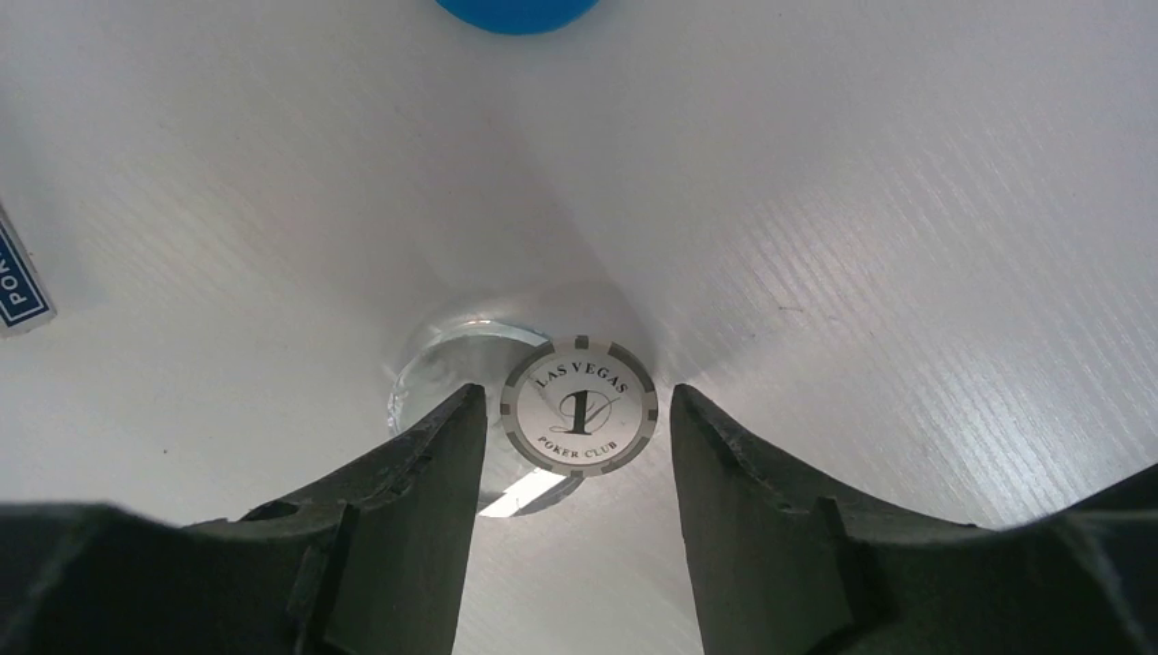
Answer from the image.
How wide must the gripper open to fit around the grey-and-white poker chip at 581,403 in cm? Approx. 3.9 cm
